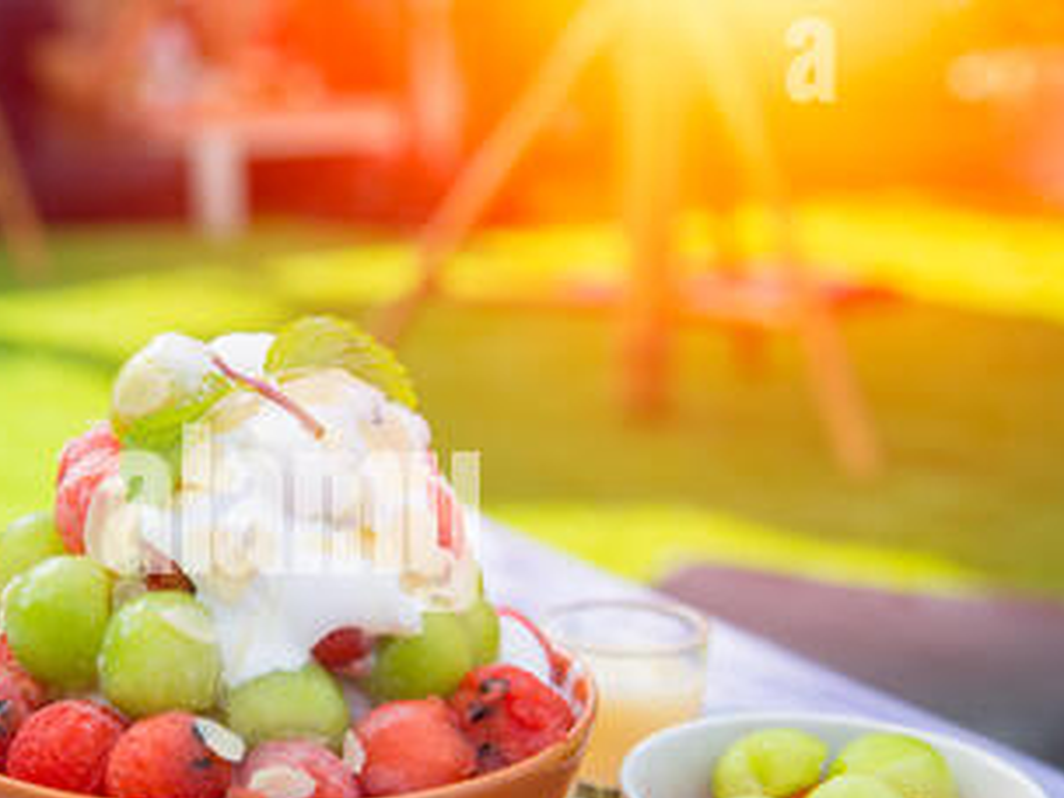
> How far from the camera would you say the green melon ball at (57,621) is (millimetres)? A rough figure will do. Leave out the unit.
702
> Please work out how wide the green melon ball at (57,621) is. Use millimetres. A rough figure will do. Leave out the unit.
33
